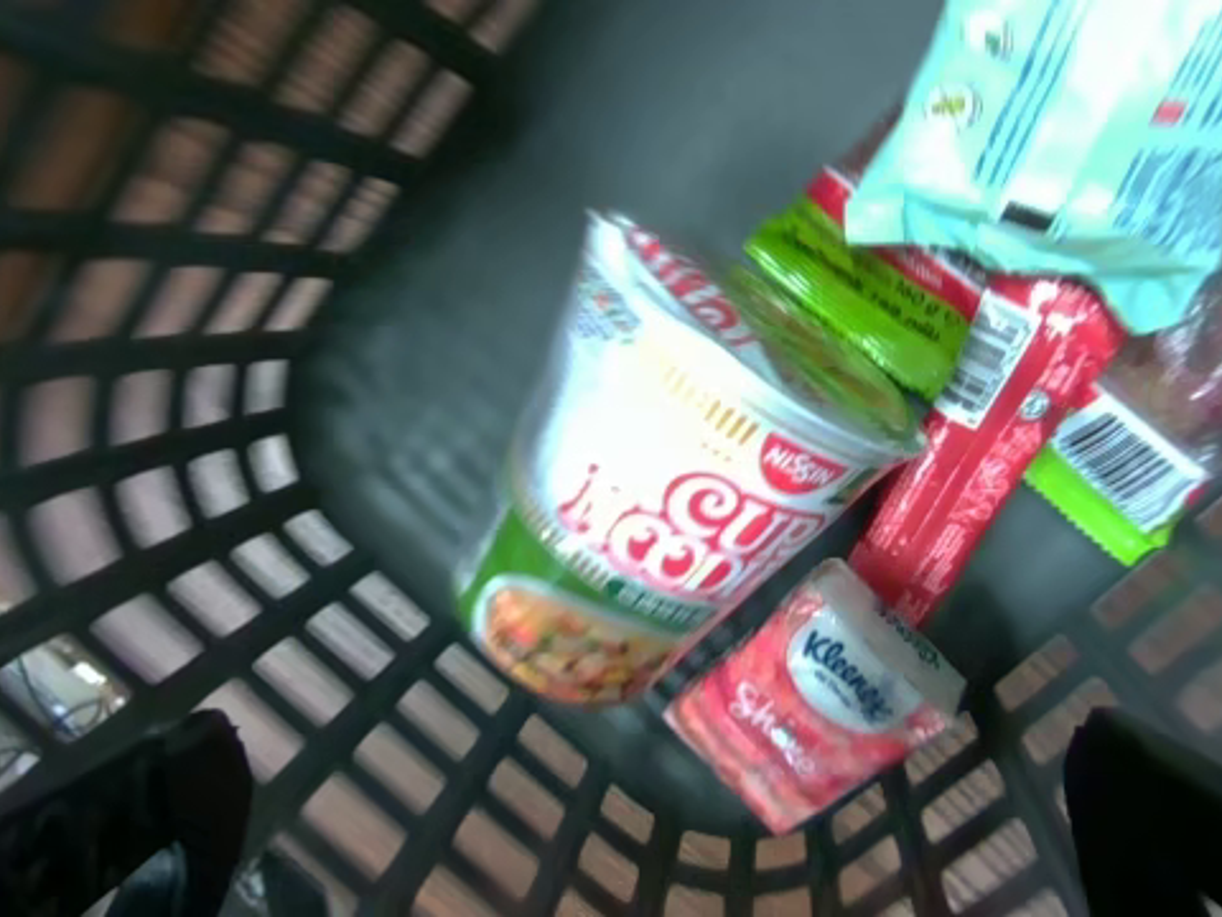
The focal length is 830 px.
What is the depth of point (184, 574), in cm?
22.5
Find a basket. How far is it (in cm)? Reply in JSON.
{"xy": [169, 472], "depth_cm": 23.5}
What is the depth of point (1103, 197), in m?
0.17
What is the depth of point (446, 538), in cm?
28.3
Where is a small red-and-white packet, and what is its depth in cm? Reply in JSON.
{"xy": [821, 701], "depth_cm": 22.7}
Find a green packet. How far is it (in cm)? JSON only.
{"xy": [849, 289], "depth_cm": 22.0}
